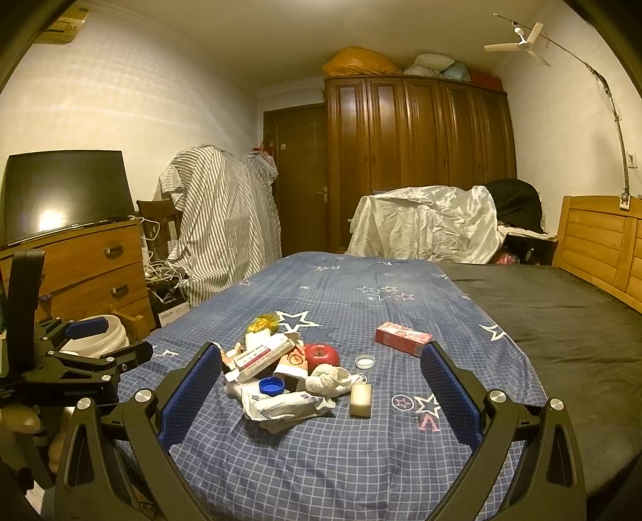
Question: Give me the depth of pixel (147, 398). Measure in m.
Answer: 0.07 m

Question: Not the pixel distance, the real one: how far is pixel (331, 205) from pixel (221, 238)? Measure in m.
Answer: 1.10 m

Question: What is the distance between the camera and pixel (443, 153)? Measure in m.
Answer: 1.87 m

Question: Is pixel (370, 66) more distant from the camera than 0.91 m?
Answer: Yep

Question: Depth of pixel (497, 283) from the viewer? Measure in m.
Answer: 0.95 m

